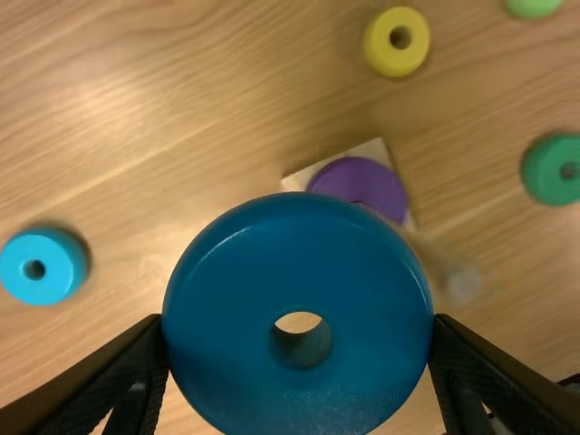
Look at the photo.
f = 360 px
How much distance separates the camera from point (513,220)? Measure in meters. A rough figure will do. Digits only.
0.30
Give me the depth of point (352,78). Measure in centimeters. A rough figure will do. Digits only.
28
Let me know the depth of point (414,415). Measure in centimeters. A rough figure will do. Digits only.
33
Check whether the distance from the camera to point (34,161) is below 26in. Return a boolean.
true
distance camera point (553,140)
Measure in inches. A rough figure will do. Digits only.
11
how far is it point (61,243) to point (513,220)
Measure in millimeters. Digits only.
370
